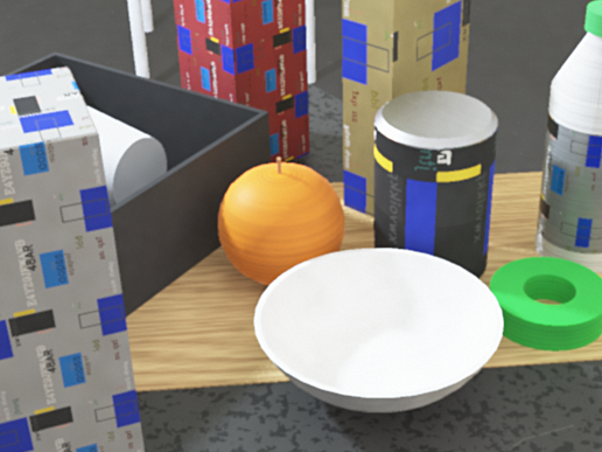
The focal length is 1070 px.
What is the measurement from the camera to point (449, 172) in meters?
0.621

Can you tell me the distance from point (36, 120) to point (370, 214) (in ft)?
1.227

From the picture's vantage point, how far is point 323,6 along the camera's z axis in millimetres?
2921

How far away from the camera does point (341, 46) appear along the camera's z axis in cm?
268.0

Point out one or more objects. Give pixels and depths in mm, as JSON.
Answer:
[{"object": "box", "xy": [399, 41], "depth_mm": 678}, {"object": "bottle", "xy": [595, 144], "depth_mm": 639}, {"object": "bowl", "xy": [378, 328], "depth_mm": 637}]

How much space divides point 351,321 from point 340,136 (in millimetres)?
259

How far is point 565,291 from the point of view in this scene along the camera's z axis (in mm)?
653

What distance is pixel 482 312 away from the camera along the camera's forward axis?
60.5 centimetres

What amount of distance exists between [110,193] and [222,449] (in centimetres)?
21.9

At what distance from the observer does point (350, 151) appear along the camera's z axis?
0.739 meters

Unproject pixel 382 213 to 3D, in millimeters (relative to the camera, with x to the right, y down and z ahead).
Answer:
(50, -8, 659)

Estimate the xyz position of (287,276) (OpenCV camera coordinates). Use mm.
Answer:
(-8, 29, 626)

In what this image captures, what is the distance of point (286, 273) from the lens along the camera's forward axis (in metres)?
0.628

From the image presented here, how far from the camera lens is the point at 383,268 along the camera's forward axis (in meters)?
0.647
